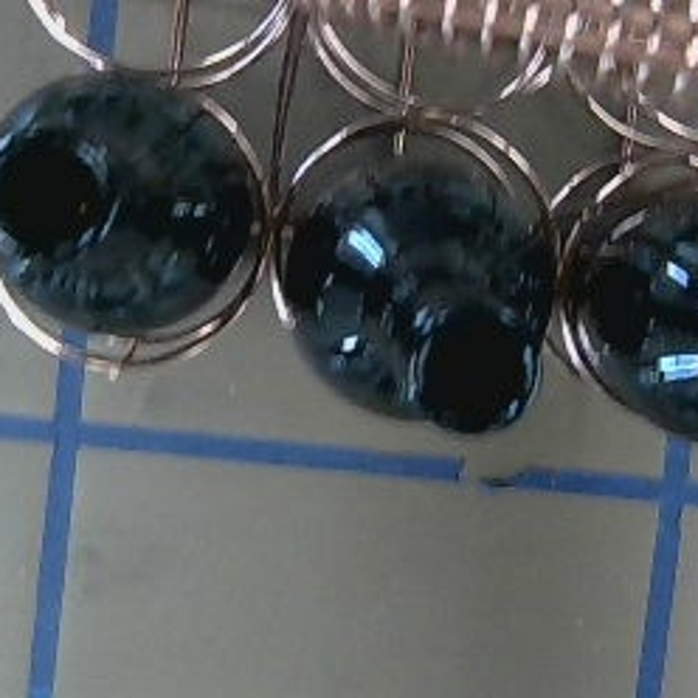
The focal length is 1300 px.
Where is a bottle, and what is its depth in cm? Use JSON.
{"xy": [119, 198], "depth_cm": 24.2}
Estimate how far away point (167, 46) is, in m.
0.491
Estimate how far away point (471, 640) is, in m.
0.512
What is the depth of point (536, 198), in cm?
49.3
